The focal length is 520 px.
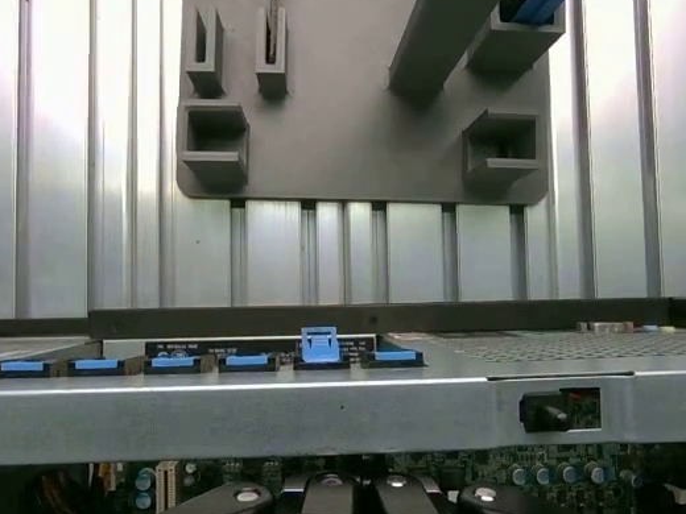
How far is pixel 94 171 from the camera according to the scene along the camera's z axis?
286 millimetres

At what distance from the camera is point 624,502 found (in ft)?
0.888

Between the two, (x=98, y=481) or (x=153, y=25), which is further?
(x=153, y=25)

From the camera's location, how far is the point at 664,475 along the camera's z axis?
272 mm

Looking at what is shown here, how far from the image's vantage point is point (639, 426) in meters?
0.124

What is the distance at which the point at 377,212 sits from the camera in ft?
0.971

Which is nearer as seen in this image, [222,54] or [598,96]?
[222,54]

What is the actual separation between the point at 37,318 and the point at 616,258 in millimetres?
327

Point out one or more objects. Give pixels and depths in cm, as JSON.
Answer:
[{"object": "fixture", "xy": [354, 107], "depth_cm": 29.6}]

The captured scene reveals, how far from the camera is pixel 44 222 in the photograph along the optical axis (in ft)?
0.922

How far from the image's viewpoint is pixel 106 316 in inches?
10.52

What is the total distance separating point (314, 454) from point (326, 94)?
0.736ft

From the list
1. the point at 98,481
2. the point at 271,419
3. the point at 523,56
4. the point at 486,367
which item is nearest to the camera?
the point at 271,419

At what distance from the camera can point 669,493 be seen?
261mm

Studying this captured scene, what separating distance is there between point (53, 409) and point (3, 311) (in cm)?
19.8

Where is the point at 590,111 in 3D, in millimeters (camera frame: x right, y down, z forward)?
(145, -86, 311)

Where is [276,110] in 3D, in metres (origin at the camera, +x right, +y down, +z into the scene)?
(-0.037, -0.082, 0.293)
